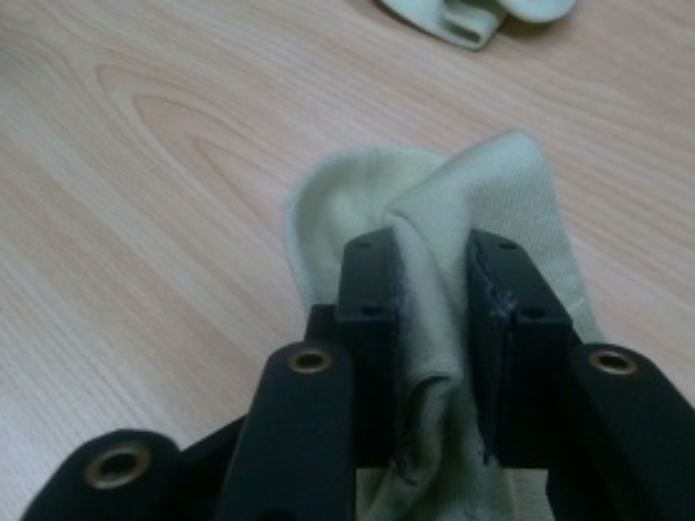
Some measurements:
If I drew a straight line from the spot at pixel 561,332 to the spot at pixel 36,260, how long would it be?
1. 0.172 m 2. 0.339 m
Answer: 1
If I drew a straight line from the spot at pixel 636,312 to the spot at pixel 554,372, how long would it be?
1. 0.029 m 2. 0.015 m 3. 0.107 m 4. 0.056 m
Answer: 3
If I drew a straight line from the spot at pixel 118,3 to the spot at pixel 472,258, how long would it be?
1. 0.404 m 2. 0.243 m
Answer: 2
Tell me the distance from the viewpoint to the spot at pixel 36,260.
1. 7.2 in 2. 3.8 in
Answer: 1
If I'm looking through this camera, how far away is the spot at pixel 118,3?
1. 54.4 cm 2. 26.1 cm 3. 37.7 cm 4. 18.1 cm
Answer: 2
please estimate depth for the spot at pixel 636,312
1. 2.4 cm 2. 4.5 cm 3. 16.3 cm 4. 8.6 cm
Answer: 3
